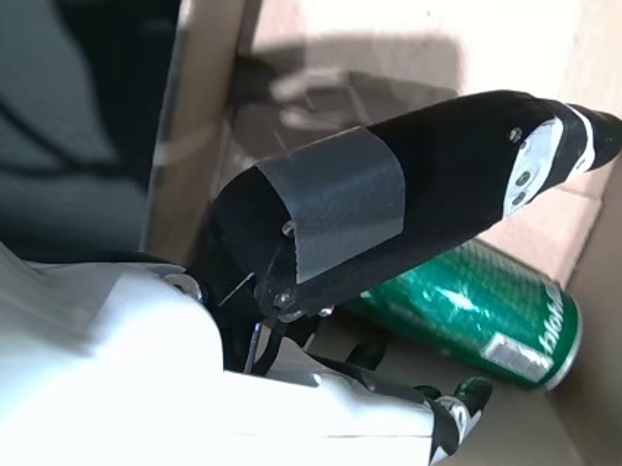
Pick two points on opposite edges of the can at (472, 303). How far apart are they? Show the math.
Real span ≈ 4.9 cm
Opposite edges: (450, 354), (496, 251)
Apparent span = √((496 - 450)² + (354 - 251)²) = 113 px
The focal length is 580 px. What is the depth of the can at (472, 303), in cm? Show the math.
Depth = focal length · real span / apparent span = 580 · 4.9 / 113 = 25.2 cm
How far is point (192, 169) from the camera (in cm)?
22.5
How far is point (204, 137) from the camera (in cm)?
23.2
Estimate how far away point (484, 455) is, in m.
0.226
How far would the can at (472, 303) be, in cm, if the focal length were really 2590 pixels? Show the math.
Depth = focal length · real span / apparent span = 2590 · 4.9 / 113 = 112.3 cm
